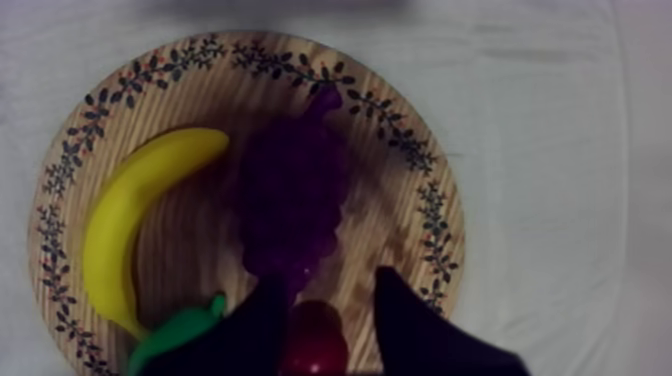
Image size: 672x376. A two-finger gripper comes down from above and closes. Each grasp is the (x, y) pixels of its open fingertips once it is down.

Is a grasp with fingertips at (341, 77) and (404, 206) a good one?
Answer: No

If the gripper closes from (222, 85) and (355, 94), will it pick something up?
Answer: No

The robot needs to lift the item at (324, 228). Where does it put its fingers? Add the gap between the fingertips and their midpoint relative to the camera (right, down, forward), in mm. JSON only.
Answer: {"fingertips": [[220, 183], [352, 182]], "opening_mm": 78, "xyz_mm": [-34, -4, 222]}

